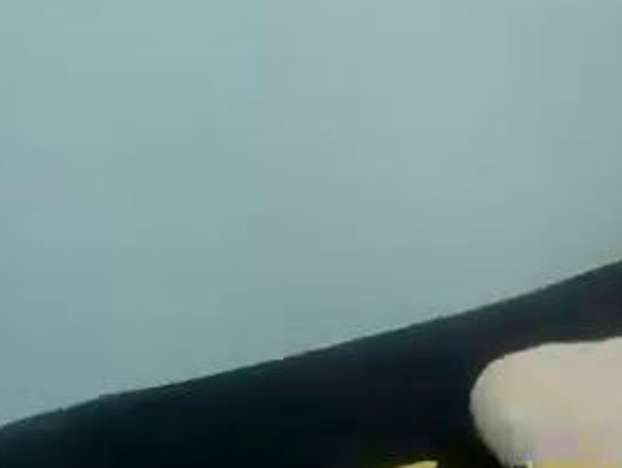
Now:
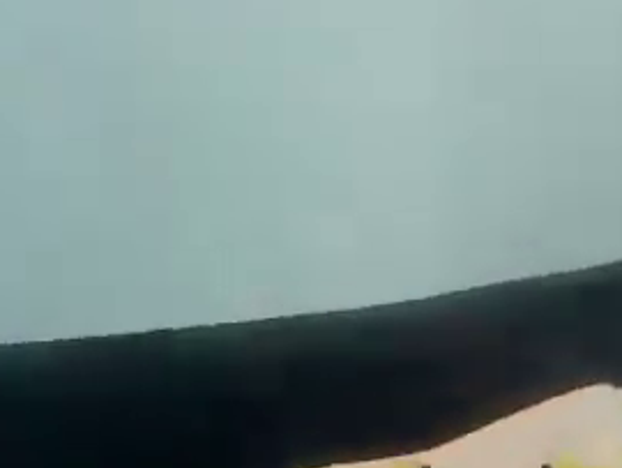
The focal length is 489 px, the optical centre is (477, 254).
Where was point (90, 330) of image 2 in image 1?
[258, 359]
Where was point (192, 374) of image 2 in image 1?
[358, 371]
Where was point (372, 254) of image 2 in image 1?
[486, 260]
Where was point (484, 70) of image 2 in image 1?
[548, 88]
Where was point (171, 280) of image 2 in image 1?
[323, 307]
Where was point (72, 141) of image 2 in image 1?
[219, 210]
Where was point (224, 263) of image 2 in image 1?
[366, 287]
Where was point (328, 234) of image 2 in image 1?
[447, 249]
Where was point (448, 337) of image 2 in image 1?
[560, 312]
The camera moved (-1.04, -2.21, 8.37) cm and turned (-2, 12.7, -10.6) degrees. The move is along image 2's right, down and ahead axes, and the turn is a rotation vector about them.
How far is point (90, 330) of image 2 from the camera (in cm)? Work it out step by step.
Same point in image 1: (258, 359)
Lens distortion: too large to triangulate
Depth by eye ≈ 29.1 cm
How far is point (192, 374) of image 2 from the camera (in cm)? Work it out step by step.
Same point in image 1: (358, 371)
Lens distortion: too large to triangulate
Depth by eye ≈ 26.5 cm
